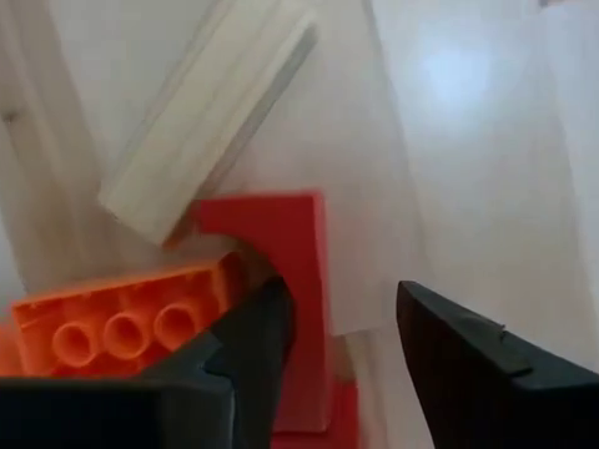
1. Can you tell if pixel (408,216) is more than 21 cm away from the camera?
No
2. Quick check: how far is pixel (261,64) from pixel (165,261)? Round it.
Straight line: 7 cm.
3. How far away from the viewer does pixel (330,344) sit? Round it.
It's roughly 11 cm from the lens.
